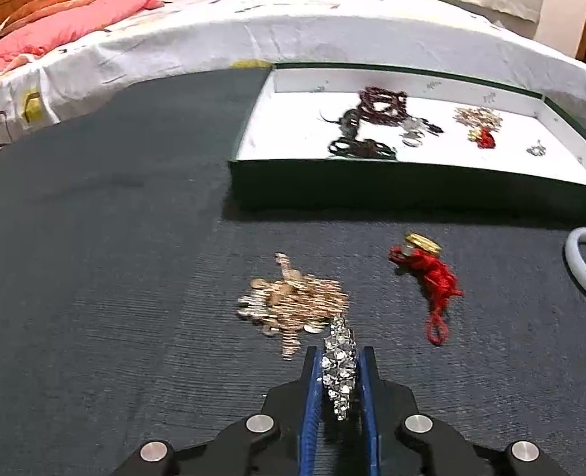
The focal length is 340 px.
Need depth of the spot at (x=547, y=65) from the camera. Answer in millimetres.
421 mm.
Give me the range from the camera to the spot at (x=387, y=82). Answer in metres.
0.331 m.
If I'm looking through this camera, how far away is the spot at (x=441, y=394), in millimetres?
120 mm.
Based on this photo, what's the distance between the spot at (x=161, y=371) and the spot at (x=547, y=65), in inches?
26.6 in.
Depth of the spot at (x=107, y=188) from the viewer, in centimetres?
23.7 cm.
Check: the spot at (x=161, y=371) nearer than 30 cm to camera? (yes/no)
Yes.
